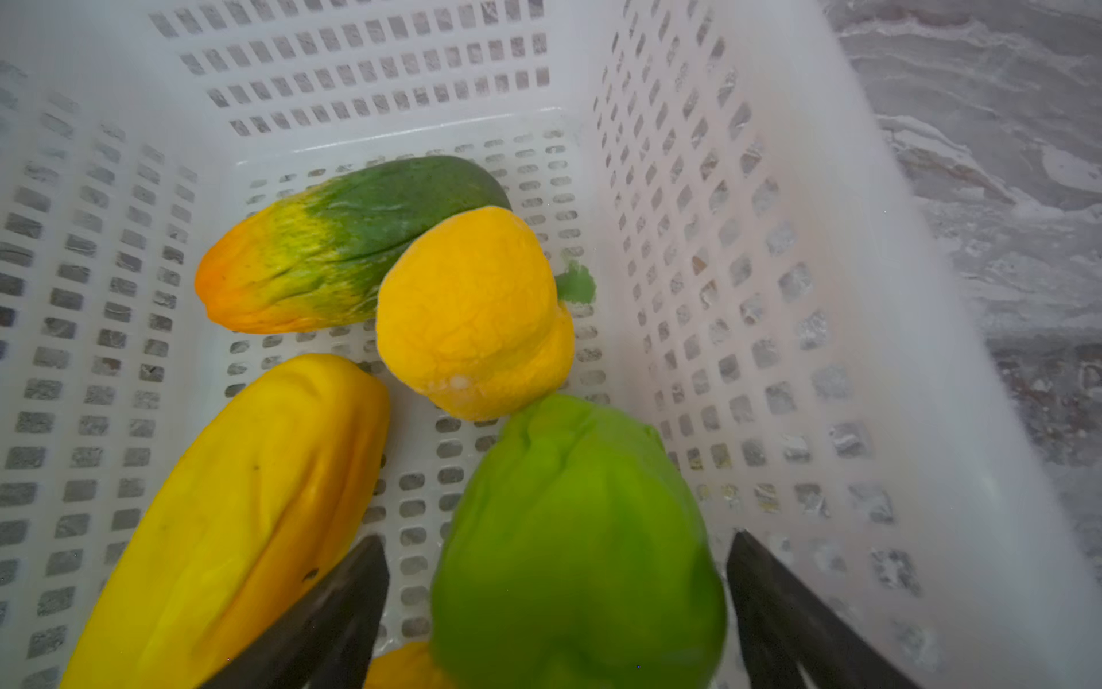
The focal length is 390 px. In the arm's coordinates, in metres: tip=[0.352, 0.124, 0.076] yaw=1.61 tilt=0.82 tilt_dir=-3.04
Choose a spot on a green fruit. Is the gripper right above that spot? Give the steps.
Green fruit: at (578, 506)
Spot straight below the gripper: (549, 556)
Error right in the image ≈ 0.007 m
Error up in the image ≈ 0.011 m
Image right, in the arm's axes = (cos(yaw), sin(yaw)) = (cos(1.61), sin(1.61)) = (-0.039, 0.999)
Image up, in the arm's axes = (-sin(yaw), cos(yaw)) = (-0.999, -0.039)
Move = error right * image right + error up * image up = 0.007 * (-0.039, 0.999) + 0.011 * (-0.999, -0.039) = (-0.011, 0.007) m
Target = tip + move = (0.352, 0.124) + (-0.011, 0.007) = (0.341, 0.131) m
Distance to move = sqrt((-0.011)^2 + 0.007^2) = 0.013 m
Lined up (within 0.02 m)? 0.013 < 0.02, so yes
